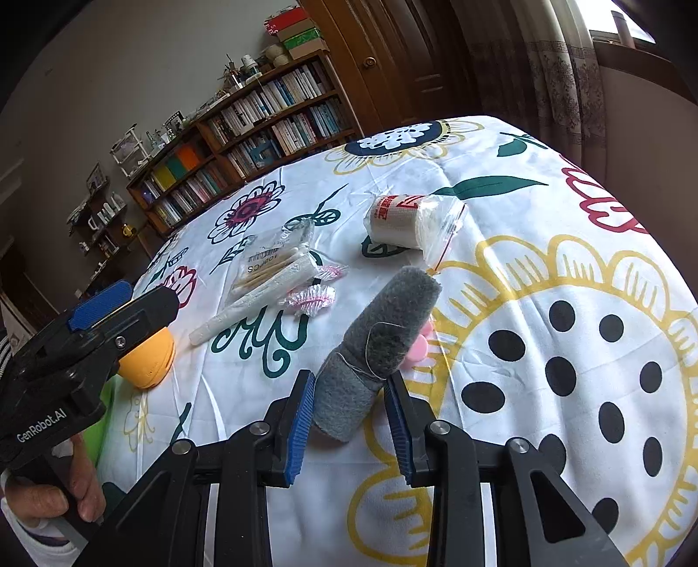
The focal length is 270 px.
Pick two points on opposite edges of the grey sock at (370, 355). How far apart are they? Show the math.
True size ≈ 2.8 cm
Opposite edges: (343, 336), (395, 372)
Apparent size = √((395 - 343)² + (372 - 336)²) = 63 px
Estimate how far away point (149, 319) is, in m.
0.10
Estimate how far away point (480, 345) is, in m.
0.12
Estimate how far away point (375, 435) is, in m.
0.12
